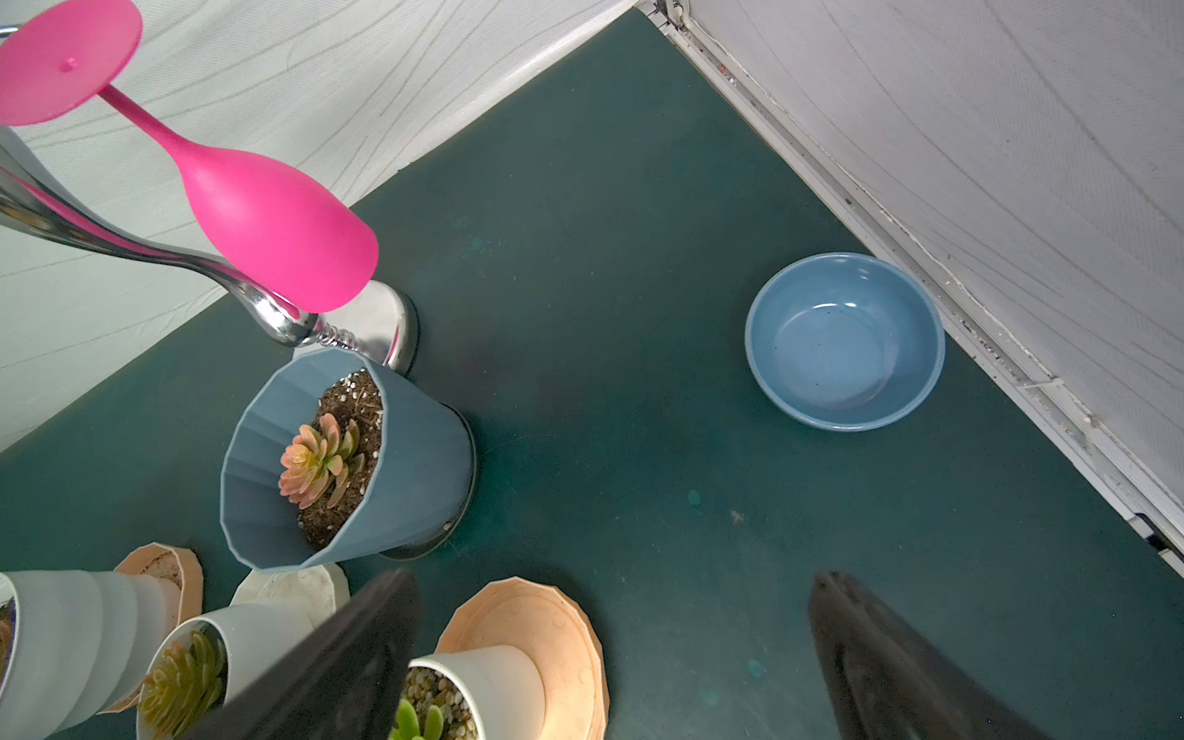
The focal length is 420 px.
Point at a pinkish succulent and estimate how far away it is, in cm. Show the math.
Position in the image: (318, 460)
Edge pixels: (293, 441), (347, 479)
Span in pixels = sqrt((347 - 293)**2 + (479 - 441)**2) = 66 px
True span ~ 4.5 cm
Distance = focal length * true span / span in pixels = 420 * 4.5 / 66 = 28.6 cm
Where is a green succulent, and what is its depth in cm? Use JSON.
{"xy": [182, 689], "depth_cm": 29.7}
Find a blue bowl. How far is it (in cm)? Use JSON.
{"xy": [845, 337], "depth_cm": 31.1}
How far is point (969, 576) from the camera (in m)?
0.256
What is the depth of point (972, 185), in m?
0.286
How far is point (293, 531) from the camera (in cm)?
29.8
